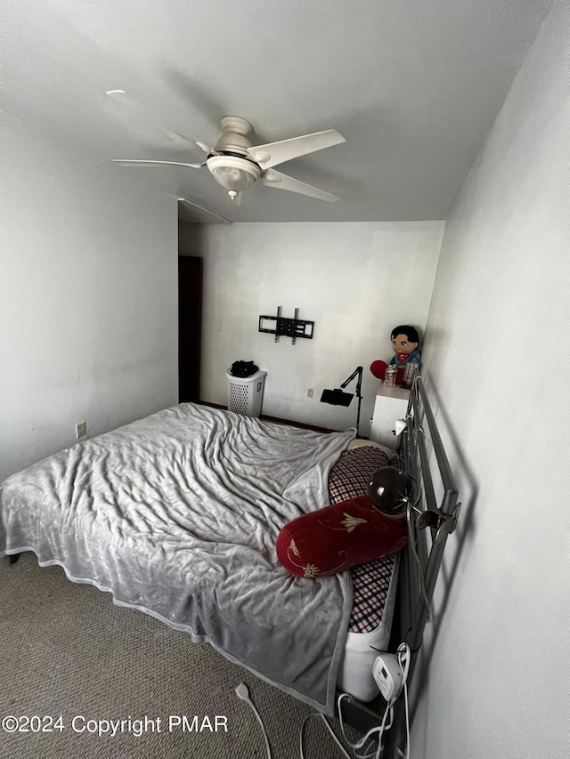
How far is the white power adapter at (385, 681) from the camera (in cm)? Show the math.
Edge pixels: (378, 655), (396, 699)
True span ≈ 14.1 cm
Span in the image = √((396 - 378)² + (699 - 655)²) = 48 px
Focal length ≈ 290 px
Depth = focal length · true span / span in the image = 290 · 14.1 / 48 = 85.2 cm
